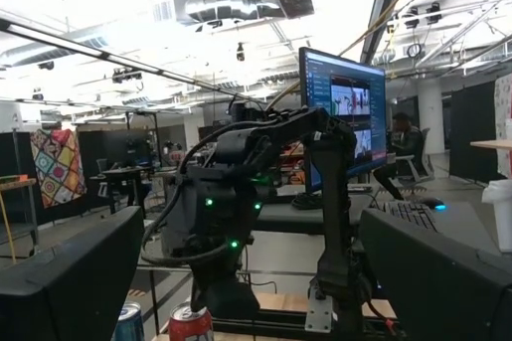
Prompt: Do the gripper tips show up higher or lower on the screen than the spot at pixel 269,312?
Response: In the frame, the gripper tips appear higher than the spot at pixel 269,312.

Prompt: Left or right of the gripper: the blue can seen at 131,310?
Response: Looks like left.

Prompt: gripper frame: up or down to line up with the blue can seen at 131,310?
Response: It's down.

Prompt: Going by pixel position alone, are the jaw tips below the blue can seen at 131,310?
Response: No.

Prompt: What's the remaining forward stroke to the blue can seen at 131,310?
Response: Still 27.5 cm.

